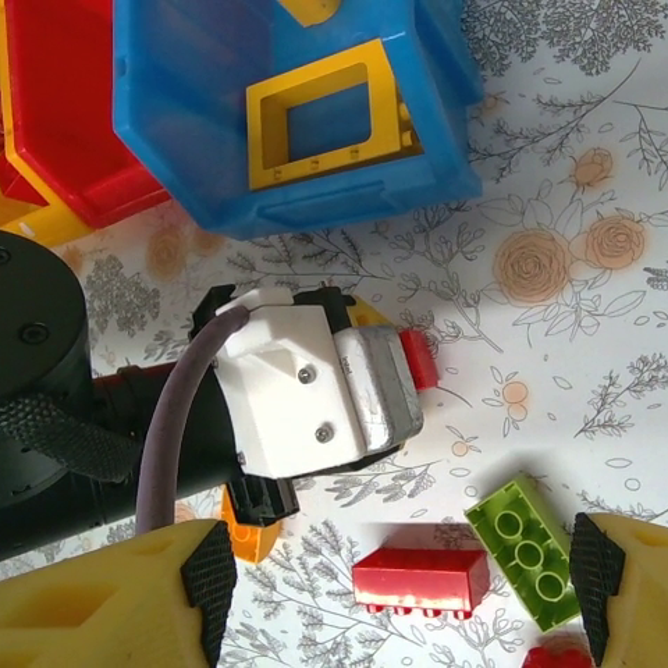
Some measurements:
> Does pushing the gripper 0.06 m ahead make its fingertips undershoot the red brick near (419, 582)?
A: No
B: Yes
B
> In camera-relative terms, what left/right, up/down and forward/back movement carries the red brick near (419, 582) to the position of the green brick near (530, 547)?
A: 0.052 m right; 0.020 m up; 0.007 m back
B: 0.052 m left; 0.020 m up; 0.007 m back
A
